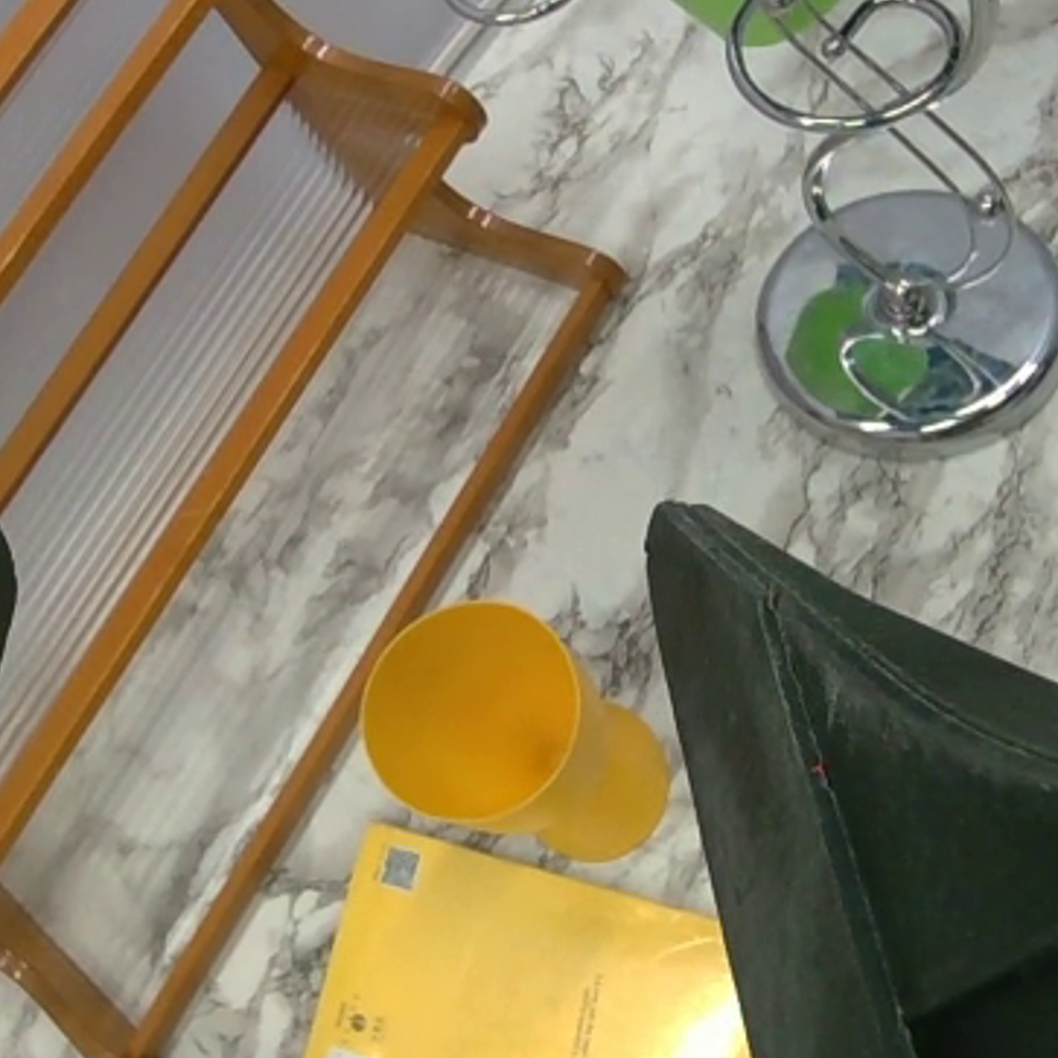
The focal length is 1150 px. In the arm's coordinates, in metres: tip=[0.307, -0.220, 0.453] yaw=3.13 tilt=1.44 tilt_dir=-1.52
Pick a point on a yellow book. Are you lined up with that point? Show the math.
Yellow book: at (473, 963)
Where the gripper would land if lowered vertically: (787, 914)
Offset right in the image ~ -0.141 m
Offset up in the image ~ -0.013 m
Image right, in the arm's axes = (cos(yaw), sin(yaw)) = (cos(3.13), sin(3.13)) = (-1.000, 0.012)
Image up, in the arm's axes = (-sin(yaw), cos(yaw)) = (-0.012, -1.000)
Move = offset right * image right + offset up * image up = -0.141 * (-1.000, 0.012) + (-0.013) * (-0.012, -1.000) = (0.141, 0.011) m
Goal = tip + move = (0.307, -0.220) + (0.141, 0.011) = (0.448, -0.209) m
Distance to move = sqrt(0.141**2 + 0.011**2) = 0.141 m
Lined up (within 0.02 m)? 0.141 >= 0.02, so no
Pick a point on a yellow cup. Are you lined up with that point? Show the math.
Yellow cup: at (494, 735)
Where the gripper would land if lowered vertically: (787, 914)
Offset right in the image ~ -0.099 m
Offset up in the image ~ 0.069 m
Image right, in the arm's axes = (cos(yaw), sin(yaw)) = (cos(3.13), sin(3.13)) = (-1.000, 0.012)
Image up, in the arm's axes = (-sin(yaw), cos(yaw)) = (-0.012, -1.000)
Move = offset right * image right + offset up * image up = -0.099 * (-1.000, 0.012) + 0.069 * (-0.012, -1.000) = (0.098, -0.070) m
Goal = tip + move = (0.307, -0.220) + (0.098, -0.070) = (0.405, -0.290) m
Distance to move = sqrt(0.098**2 + (-0.070)**2) = 0.120 m
Lined up (within 0.02 m)? 0.120 >= 0.02, so no
